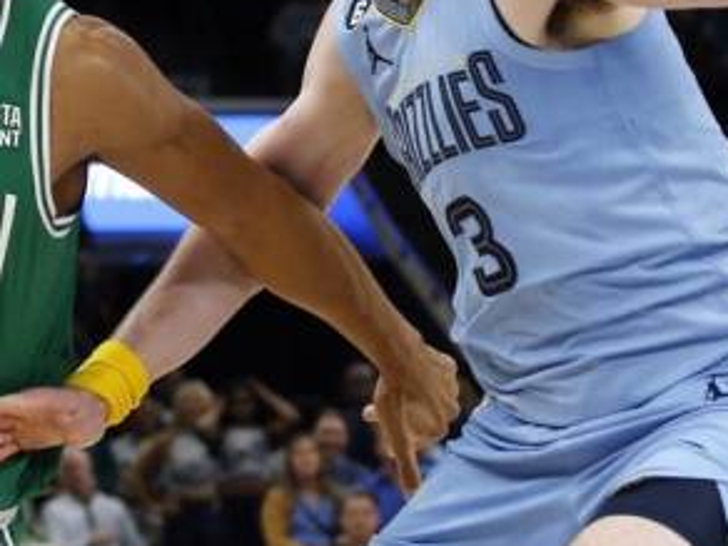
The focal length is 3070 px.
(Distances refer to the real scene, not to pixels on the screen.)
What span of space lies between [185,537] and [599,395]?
12363mm

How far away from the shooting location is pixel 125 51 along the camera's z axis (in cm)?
535

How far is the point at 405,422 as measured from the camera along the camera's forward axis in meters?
5.57

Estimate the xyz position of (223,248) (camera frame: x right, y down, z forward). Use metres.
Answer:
(-0.25, -0.04, 5.51)

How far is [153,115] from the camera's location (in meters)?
5.31

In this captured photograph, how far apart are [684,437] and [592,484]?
0.18m

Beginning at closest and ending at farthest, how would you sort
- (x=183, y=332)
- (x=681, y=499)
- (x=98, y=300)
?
(x=681, y=499), (x=183, y=332), (x=98, y=300)

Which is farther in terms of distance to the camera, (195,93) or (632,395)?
(195,93)

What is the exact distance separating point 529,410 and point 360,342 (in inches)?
28.3

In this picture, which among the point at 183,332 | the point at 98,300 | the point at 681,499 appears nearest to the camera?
the point at 681,499

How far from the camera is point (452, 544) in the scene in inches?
190

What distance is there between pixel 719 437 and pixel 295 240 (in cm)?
106

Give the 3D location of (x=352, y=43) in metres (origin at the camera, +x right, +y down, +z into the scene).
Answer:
(-0.02, -0.39, 5.17)

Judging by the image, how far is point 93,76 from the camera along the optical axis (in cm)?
528

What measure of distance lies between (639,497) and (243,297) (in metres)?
1.23

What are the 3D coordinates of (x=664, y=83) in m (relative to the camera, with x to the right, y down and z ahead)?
(0.47, -0.30, 4.83)

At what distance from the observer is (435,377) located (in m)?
5.57

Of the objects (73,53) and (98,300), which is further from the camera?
(98,300)

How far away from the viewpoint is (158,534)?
56.0ft

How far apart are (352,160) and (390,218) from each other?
52.3ft

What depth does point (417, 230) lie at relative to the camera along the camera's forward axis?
21651mm

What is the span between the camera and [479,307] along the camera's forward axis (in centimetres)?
494

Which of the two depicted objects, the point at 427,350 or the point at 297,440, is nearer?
the point at 427,350
